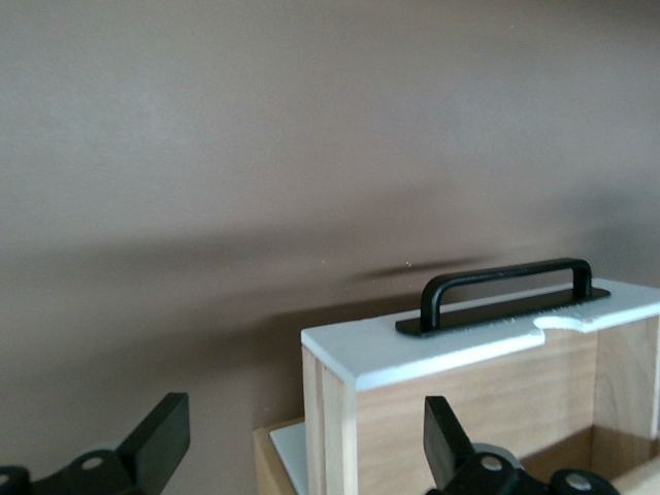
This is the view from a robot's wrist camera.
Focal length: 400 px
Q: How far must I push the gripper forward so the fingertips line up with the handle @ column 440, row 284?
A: Approx. 121 mm.
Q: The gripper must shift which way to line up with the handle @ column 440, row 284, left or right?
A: I'd say right.
